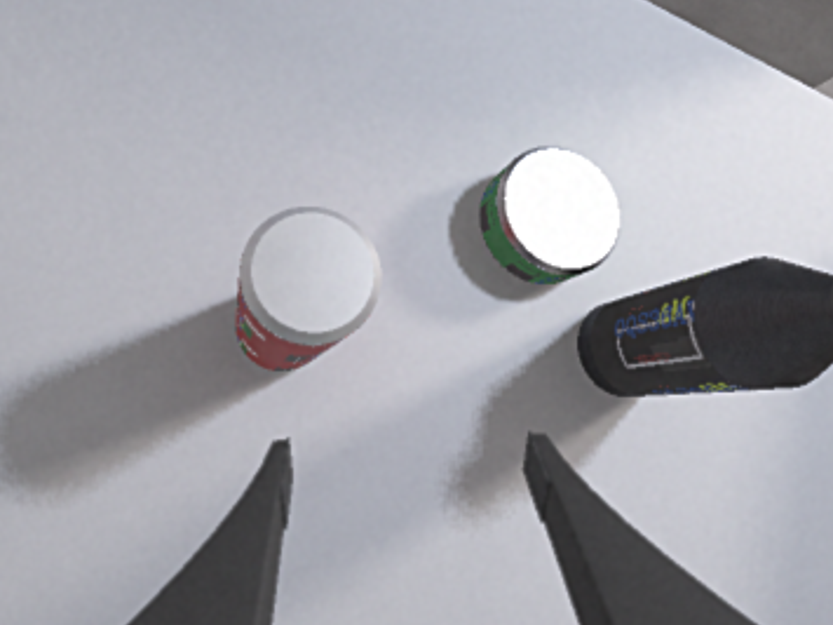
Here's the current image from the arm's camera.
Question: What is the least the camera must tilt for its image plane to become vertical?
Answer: 69°

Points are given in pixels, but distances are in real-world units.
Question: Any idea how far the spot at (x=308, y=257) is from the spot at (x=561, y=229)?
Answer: 20 cm

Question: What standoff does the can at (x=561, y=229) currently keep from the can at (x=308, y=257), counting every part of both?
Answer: 11 cm

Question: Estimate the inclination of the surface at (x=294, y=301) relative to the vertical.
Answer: 90°

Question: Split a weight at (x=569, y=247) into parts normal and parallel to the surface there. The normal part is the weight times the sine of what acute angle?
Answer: 90°

